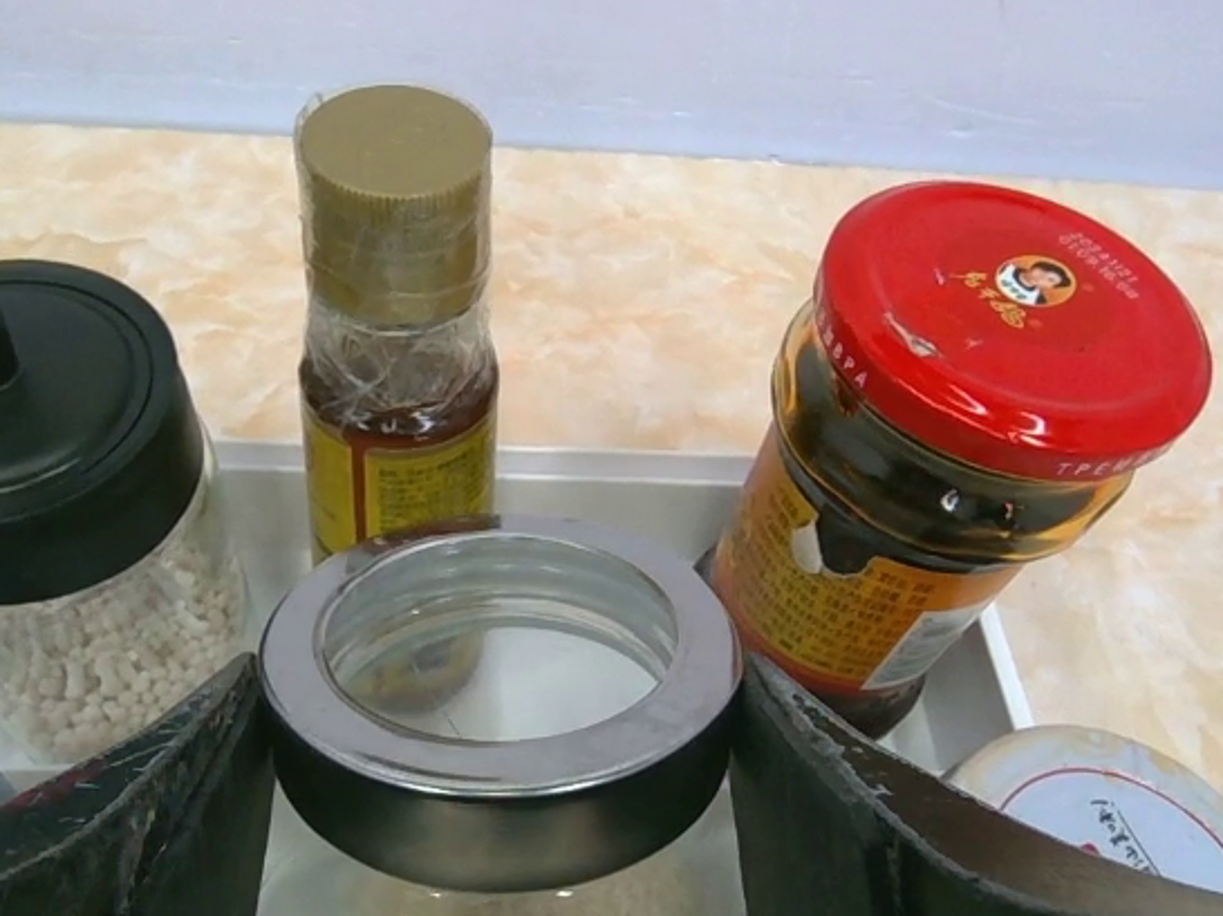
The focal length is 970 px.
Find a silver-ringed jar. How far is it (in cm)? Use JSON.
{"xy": [498, 811], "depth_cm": 10.9}
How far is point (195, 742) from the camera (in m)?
0.10
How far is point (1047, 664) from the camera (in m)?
0.29
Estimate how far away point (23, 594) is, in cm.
16.3
